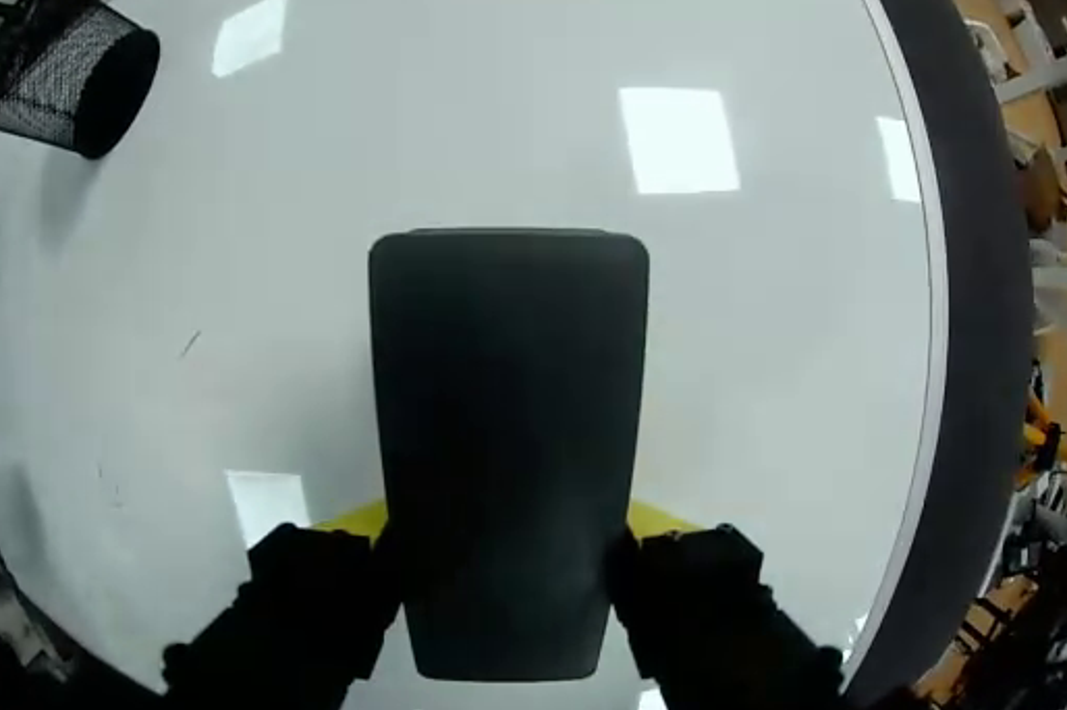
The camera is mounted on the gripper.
**Can the hand, opened 110 millimetres, get around the eraser? Reply YES or NO.**
YES.

**What's the depth to the eraser?**
The depth at the eraser is 79 millimetres.

